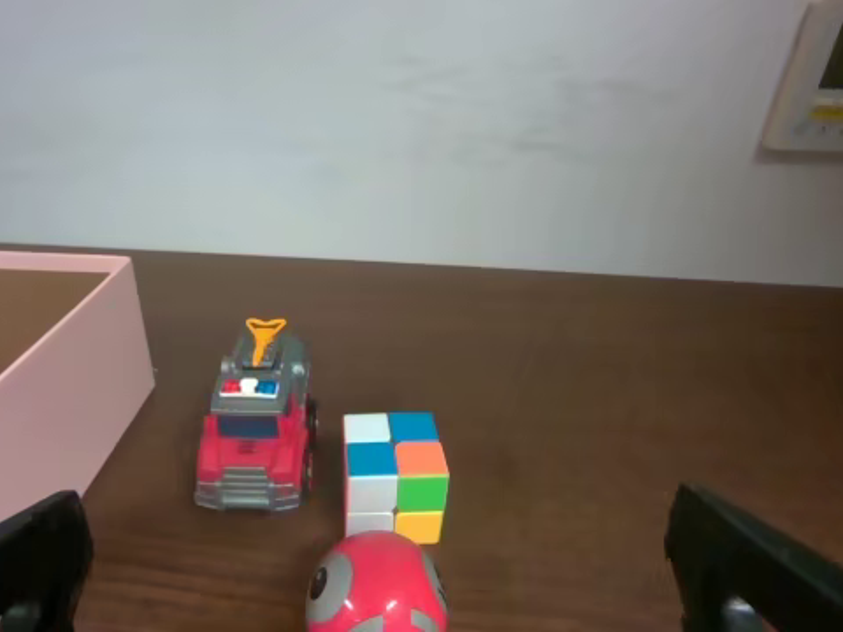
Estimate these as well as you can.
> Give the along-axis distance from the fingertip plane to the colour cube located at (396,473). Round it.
Roughly 15 cm.
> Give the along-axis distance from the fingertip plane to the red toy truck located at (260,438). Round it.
Roughly 18 cm.
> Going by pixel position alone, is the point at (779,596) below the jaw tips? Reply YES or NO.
YES.
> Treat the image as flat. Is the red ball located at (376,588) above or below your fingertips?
The red ball located at (376,588) appears below the fingertips in the image.
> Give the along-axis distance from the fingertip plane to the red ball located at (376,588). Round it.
Roughly 8 cm.
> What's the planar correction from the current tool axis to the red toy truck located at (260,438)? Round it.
Move the gripper 6 cm left and 12 cm down.
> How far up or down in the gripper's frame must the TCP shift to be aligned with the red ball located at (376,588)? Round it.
The up/down move of the end effector in its own frame that lines it up with the red ball located at (376,588) is 12 cm down.
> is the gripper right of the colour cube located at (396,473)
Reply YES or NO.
NO.
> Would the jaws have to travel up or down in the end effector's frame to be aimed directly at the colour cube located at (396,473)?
In the end effector's frame, pointing straight at the colour cube located at (396,473) requires the gripper to move down.
